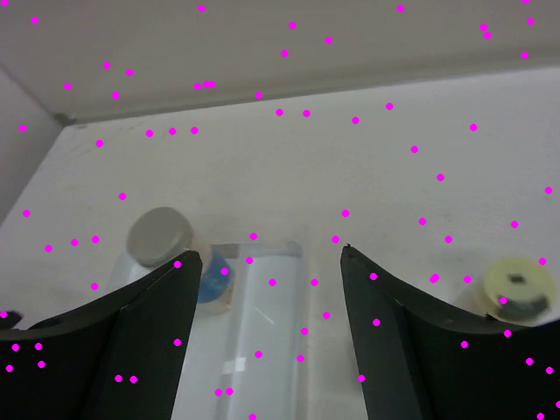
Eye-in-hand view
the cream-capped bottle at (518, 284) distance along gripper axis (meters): 0.038
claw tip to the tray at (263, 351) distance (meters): 0.265
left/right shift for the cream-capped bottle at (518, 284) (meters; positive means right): 0.179
